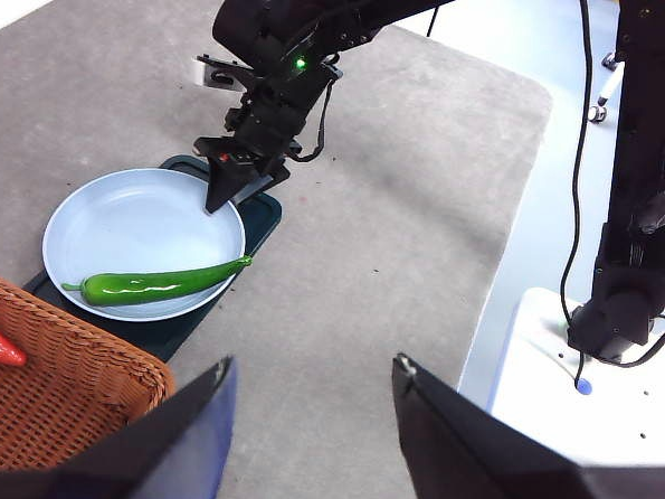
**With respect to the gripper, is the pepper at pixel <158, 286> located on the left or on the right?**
left

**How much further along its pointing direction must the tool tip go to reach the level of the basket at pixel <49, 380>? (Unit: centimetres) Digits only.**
27.2

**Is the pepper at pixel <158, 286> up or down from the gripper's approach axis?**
down

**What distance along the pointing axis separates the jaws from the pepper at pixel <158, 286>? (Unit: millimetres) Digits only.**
356

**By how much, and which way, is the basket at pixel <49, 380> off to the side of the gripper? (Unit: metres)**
left 0.234

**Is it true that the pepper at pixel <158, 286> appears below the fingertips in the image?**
no

